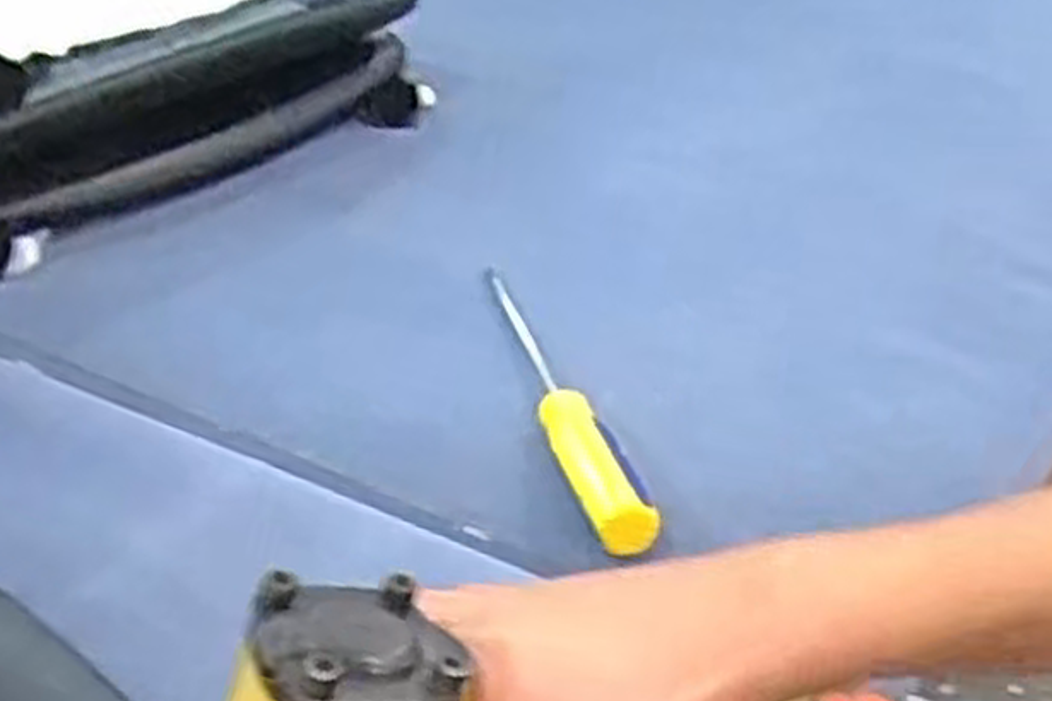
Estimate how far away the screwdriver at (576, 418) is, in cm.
70.8
